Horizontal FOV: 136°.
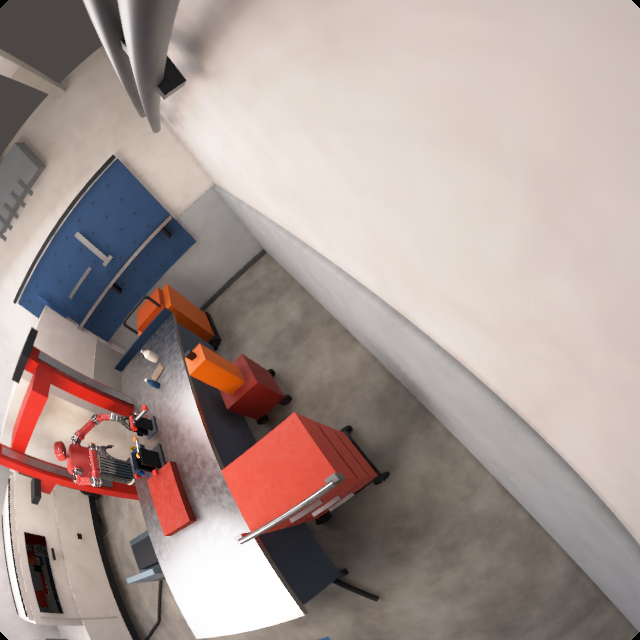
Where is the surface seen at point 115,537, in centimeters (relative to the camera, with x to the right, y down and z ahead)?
(-355.3, 377.9, 258.4)

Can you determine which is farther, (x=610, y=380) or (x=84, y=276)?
(x=84, y=276)

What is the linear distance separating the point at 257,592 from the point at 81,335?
12.994 feet

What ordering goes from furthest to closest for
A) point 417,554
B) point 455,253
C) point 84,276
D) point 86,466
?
point 84,276 → point 86,466 → point 417,554 → point 455,253

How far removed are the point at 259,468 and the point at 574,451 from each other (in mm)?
1516

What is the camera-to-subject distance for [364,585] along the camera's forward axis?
1474mm

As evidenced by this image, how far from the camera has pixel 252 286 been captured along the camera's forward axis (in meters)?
4.012

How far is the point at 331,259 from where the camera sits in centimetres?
138.3

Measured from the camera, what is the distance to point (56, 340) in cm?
234.4

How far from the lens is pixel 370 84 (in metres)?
0.293

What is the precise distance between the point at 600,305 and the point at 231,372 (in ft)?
7.718

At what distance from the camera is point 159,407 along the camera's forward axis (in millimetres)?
2247

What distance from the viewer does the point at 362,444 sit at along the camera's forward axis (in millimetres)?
2214

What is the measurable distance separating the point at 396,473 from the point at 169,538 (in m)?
2.022

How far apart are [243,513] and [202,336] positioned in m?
2.714

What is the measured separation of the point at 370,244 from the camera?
0.814 metres

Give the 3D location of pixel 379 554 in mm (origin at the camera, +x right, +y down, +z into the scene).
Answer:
(497, 1957, 1608)

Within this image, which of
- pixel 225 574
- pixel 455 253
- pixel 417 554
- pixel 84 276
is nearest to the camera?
pixel 455 253

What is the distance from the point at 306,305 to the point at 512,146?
3155mm

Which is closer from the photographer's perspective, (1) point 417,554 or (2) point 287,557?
(2) point 287,557

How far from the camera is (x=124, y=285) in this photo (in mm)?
3187

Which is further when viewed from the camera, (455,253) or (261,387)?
(261,387)

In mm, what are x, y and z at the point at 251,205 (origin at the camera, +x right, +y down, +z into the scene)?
(-607, -1015, 2188)
